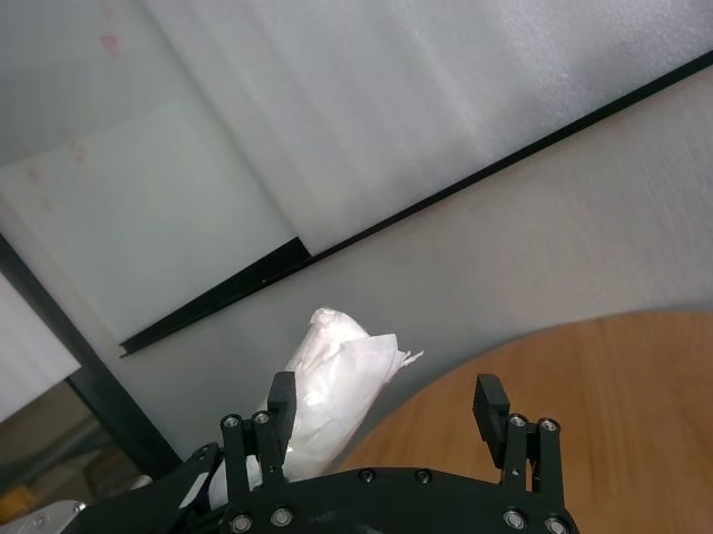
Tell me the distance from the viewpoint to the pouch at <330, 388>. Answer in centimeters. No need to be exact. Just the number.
20
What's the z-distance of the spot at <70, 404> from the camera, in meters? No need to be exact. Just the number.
2.39
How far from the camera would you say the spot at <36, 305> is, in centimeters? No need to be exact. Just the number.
197
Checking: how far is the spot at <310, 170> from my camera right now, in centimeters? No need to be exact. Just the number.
69
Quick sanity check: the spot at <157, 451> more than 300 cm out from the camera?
No
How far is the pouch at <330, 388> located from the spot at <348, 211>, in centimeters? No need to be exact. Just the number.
51
